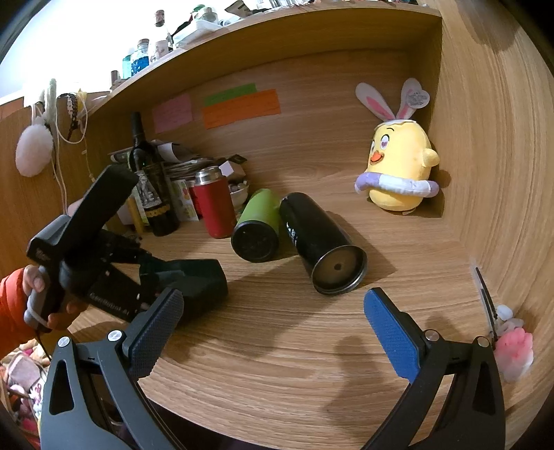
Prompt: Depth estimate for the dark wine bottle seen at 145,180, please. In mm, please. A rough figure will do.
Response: 398 mm.

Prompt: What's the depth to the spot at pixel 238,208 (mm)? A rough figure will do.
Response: 491 mm.

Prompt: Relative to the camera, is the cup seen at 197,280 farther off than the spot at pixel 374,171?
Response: No.

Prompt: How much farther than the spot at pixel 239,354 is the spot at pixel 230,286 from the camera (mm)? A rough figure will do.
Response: 96 mm.

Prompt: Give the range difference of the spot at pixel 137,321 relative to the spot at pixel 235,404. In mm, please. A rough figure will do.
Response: -51 mm.

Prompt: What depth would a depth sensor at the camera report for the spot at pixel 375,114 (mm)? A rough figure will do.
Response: 381 mm.

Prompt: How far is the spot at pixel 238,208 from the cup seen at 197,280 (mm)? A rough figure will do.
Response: 302 mm.

